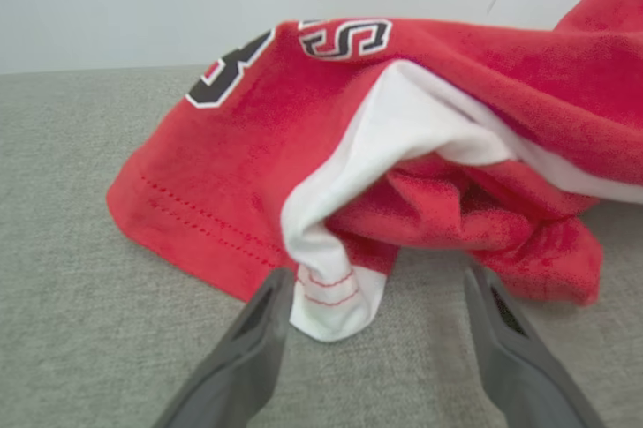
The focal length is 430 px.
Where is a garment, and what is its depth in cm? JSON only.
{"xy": [371, 137], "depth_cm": 9.8}
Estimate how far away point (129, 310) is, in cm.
11.3
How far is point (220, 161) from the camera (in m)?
0.12
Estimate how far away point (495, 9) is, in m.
0.42
